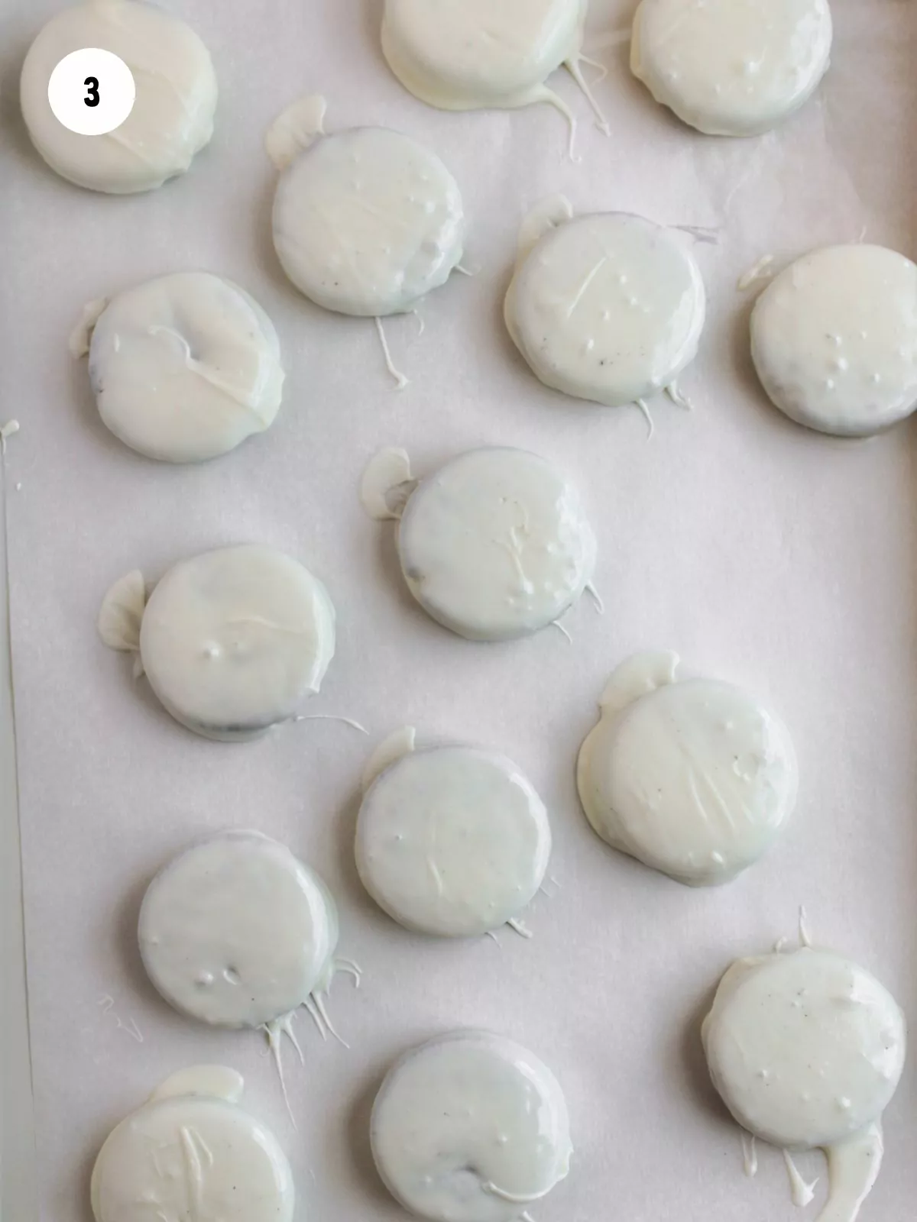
Q: How far is the white chocolate dipped cookie at pixel (362,215) to the round cookie at pixel (226,637)? Use a full sentence.
A: The distance separating the white chocolate dipped cookie at pixel (362,215) and the round cookie at pixel (226,637) is roughly 11.2cm.
Q: I need the actual distance from the surface at (98,565) to the surface at (655,911), not the on-screen one. Use a full sentence.
A: As the crow flies, the surface at (98,565) to the surface at (655,911) is 16.7cm.
Q: Give the depth of the surface at (513,216) relative to the camera. Use a full sentence.
A: The z-distance from the camera to the surface at (513,216) is 49.4cm.
Q: how far away is the round cookie at pixel (226,637) from the camera in this shot
Use a full sentence.
A: The z-distance from the camera to the round cookie at pixel (226,637) is 47.5cm.
Q: I need the actual distance from the surface at (513,216) to the surface at (484,895), not the on-screen one. Use a full sentence.
A: The direct distance between the surface at (513,216) and the surface at (484,895) works out to 17.4cm.
Q: From where this photo was taken, how far away is the white chocolate dipped cookie at pixel (362,215)? Use a full sentence.
A: From the lens, the white chocolate dipped cookie at pixel (362,215) is about 48.4cm away.
Q: In this picture, how far from the camera is the surface at (484,895)? Use a full sentence.
A: From the viewpoint of this photo, the surface at (484,895) is 47.1cm away.
